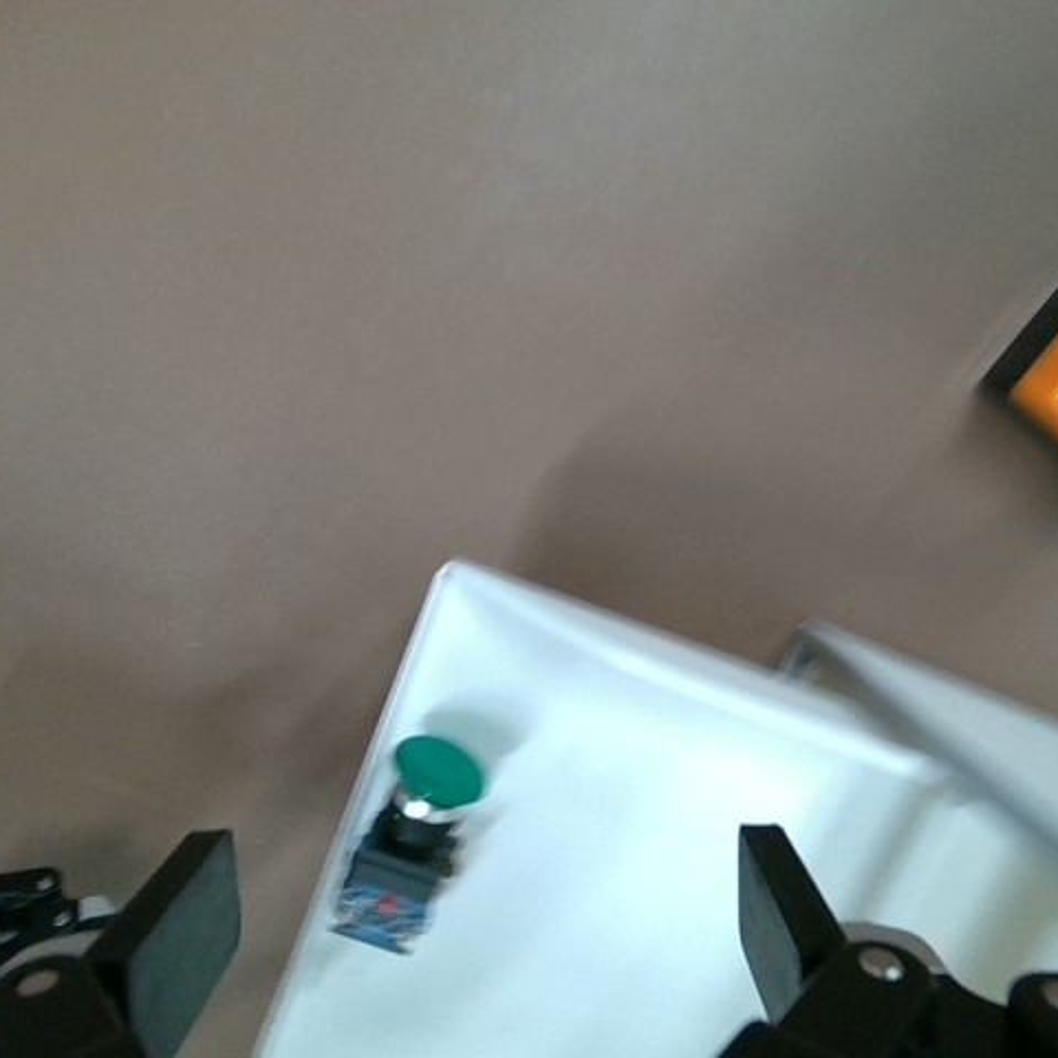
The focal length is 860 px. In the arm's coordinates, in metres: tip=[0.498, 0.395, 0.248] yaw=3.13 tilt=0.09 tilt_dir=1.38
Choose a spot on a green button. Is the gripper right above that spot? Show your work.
Green button: pixel (437, 770)
Where the gripper would land: (523, 549)
Gap right in the picture ≈ -0.033 m
Gap up in the picture ≈ -0.070 m
Picture right, in the arm's axes = (cos(yaw), sin(yaw)) = (cos(3.13), sin(3.13)) = (-1.000, 0.012)
Picture up, in the arm's axes = (-sin(yaw), cos(yaw)) = (-0.012, -1.000)
Move = gap right × picture right + gap up × picture up = -0.033 × (-1.000, 0.012) + (-0.070) × (-0.012, -1.000) = (0.034, 0.070) m
Target = tip + move = (0.498, 0.395) + (0.034, 0.070) = (0.532, 0.465) m
Length of the move = √(0.034² + 0.070²) = 0.078 m
Lined up (within 0.02 m)? 0.078 ≥ 0.02, so no
